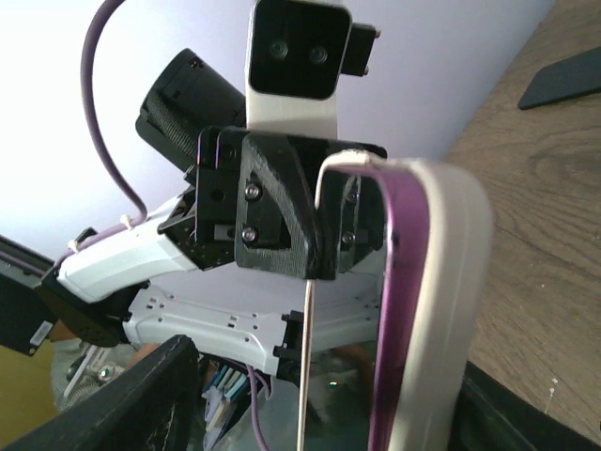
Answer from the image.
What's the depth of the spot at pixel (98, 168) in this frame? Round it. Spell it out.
sixty-seven centimetres
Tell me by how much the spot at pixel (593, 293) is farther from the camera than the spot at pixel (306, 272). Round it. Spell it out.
nineteen centimetres
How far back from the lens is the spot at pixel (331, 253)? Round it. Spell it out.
twelve centimetres
